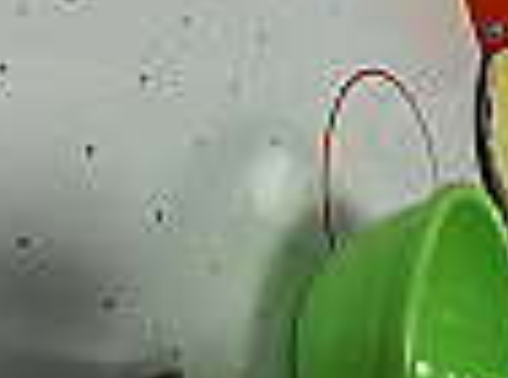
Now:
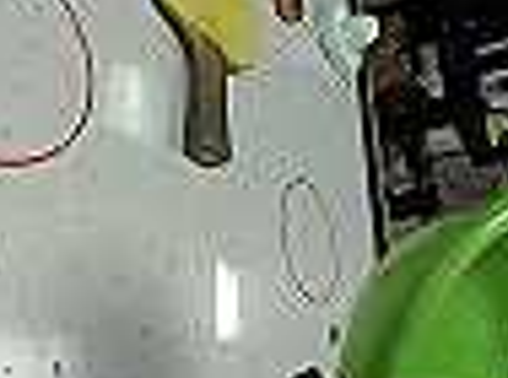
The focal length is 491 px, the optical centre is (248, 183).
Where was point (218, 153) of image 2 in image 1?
out of view
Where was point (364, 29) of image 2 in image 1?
out of view
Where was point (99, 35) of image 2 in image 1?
hidden
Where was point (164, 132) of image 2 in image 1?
hidden
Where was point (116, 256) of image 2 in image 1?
out of view
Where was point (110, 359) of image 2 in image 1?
out of view
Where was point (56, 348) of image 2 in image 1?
out of view
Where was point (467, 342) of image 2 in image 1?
out of view
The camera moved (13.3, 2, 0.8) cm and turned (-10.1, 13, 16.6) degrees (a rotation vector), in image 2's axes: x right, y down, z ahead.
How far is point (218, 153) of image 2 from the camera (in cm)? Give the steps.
Match in image 1: out of view, so can't triangulate
Depth by eye ≈ 34.2 cm
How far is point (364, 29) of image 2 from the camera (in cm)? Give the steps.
Match in image 1: out of view, so can't triangulate
Depth by eye ≈ 67.6 cm
